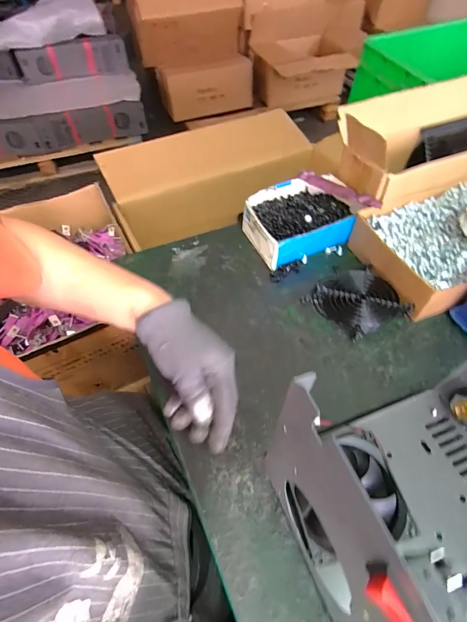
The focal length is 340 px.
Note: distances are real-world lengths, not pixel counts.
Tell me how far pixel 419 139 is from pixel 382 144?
160 mm

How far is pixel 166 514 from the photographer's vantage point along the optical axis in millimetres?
361

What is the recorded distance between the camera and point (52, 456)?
8.81 inches

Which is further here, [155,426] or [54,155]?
[54,155]

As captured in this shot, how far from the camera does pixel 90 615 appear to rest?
226 millimetres

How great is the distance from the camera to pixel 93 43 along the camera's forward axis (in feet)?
6.41

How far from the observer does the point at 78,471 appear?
242 millimetres

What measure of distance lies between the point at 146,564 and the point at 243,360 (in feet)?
0.75

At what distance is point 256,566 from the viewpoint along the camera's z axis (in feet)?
0.87

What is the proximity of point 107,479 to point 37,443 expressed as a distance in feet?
0.27

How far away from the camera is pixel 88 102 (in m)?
1.87

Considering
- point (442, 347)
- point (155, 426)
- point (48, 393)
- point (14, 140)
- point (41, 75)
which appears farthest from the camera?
point (41, 75)

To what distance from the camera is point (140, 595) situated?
26.8 cm

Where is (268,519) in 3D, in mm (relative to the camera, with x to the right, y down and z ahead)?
(32, 198, 291)

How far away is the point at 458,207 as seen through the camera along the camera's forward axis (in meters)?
0.51

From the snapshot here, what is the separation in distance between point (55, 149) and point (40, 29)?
23.63 inches

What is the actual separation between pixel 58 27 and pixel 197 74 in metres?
0.73

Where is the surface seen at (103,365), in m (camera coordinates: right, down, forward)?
(-0.254, 0.112, 0.638)

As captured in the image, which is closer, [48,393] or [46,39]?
[48,393]

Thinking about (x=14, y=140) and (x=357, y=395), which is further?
(x=14, y=140)

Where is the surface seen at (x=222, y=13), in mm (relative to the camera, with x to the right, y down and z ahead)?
(-61, -1506, 1972)

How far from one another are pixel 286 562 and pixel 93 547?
0.537ft

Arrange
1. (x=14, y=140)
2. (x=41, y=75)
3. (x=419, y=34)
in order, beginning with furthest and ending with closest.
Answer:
(x=41, y=75) > (x=14, y=140) > (x=419, y=34)
